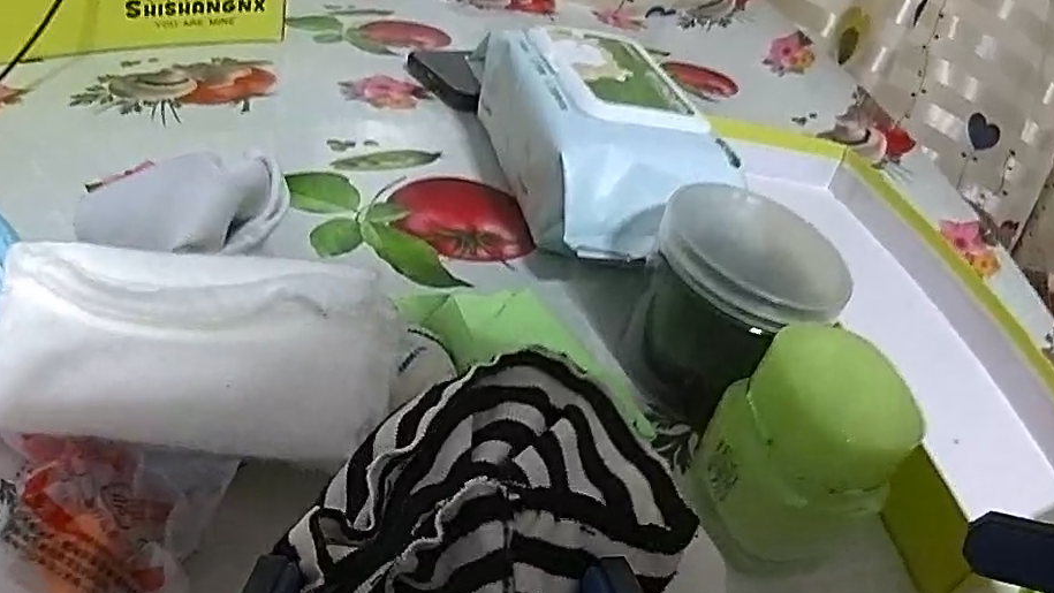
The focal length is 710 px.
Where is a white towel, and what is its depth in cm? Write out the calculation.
Position in the image: (244, 357)
Edge pixels: (179, 448), (201, 255)
Size in the image = sqrt((201 - 179)^2 + (448 - 255)^2) = 194 px
Real size ≈ 4.3 cm
Depth = focal length * real size / size in the image = 710 * 4.3 / 194 = 15.7 cm
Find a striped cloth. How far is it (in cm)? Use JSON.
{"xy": [442, 555], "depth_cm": 11.7}
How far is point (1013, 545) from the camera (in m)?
0.135
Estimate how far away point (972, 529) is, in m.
0.146
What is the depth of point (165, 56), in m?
0.397
